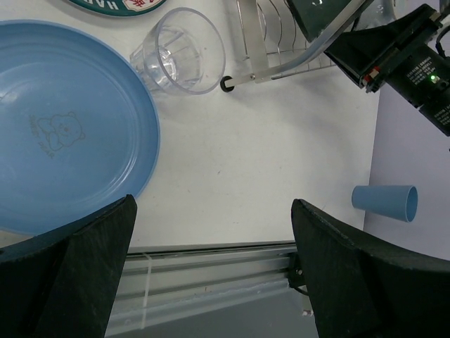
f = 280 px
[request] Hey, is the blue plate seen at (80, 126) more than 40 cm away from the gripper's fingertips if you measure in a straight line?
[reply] no
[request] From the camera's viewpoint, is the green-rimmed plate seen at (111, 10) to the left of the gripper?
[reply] yes
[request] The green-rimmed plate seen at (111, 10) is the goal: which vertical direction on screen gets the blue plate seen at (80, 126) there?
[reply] up
